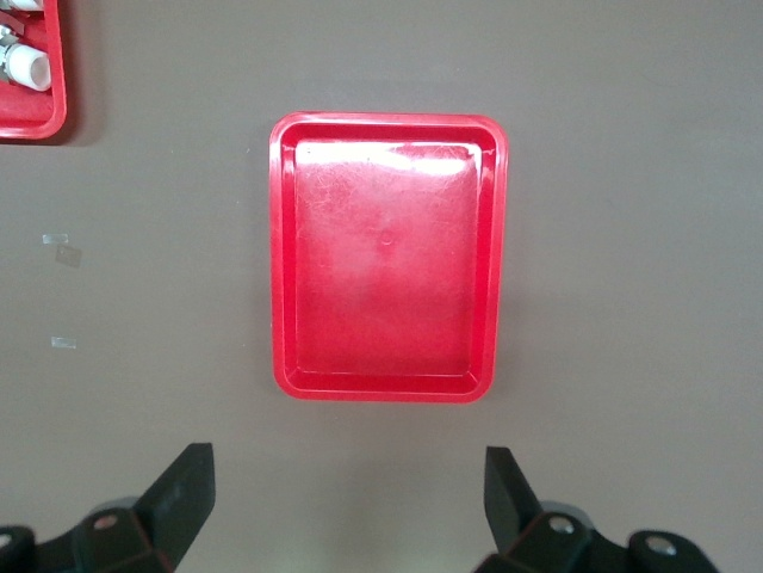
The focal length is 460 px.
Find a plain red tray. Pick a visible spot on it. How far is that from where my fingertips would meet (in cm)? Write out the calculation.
Where the fingertips would meet: pixel (354, 456), depth ≈ 16.4 cm
Plain red tray: pixel (388, 202), depth ≈ 54.4 cm
Forward = object depth − fingertip depth = 54.4 − 16.4 = 38.0 cm
Right of the fingertips ≈ 1.5 cm
Down from the fingertips ≈ -16.1 cm
Total distance = √(forward² + right² + down²) = √(38.0² + 1.5² + (-16.1)²) = 41.3 cm
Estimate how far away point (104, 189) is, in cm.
54.8
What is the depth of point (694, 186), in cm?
53.7
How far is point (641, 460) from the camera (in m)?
0.60
